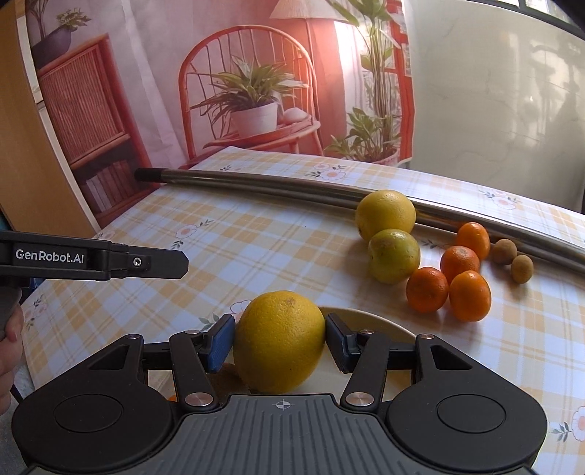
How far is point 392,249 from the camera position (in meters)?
0.20

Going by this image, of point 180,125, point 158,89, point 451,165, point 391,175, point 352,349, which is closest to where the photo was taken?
point 352,349

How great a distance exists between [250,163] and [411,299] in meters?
0.40

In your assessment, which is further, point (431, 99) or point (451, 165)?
point (451, 165)

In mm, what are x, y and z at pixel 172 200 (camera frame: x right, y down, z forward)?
(-184, -96, 436)

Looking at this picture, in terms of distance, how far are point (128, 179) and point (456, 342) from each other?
74.4cm

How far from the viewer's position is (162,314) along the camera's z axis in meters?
0.25

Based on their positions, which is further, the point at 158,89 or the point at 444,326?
the point at 158,89

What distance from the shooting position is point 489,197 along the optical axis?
0.30 m

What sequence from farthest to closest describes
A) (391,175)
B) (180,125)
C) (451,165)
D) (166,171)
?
(451,165)
(180,125)
(166,171)
(391,175)

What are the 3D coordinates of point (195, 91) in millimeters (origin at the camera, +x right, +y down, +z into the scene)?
(-218, -425, 586)

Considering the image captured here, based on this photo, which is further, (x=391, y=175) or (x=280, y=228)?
(x=391, y=175)

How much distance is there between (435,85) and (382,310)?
121.9 centimetres

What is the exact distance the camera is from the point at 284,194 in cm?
35.8

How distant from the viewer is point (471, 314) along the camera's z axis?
16.7cm

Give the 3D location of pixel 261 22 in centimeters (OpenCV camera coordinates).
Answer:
(-5.1, -63.5, 53.8)

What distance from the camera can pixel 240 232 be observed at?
32.6 cm

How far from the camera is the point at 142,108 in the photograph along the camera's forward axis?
1.780 ft

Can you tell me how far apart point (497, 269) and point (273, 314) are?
0.23 metres

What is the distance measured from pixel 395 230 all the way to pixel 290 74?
680mm

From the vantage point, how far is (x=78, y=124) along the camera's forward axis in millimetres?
470

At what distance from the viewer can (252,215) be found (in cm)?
35.1

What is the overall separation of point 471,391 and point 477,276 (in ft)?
0.52
